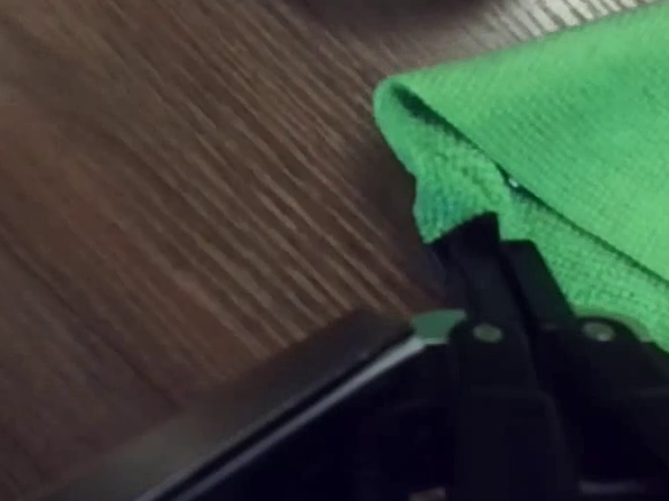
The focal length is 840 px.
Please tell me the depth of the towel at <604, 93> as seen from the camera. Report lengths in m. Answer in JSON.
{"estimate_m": 0.171}

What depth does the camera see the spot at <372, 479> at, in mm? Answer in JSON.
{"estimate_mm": 123}

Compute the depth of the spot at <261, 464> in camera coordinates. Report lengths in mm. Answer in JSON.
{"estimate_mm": 100}

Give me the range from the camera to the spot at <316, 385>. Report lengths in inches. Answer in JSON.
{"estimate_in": 4.4}

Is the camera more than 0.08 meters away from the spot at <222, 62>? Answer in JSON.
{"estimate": true}

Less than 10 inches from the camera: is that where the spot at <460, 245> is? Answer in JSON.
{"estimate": true}

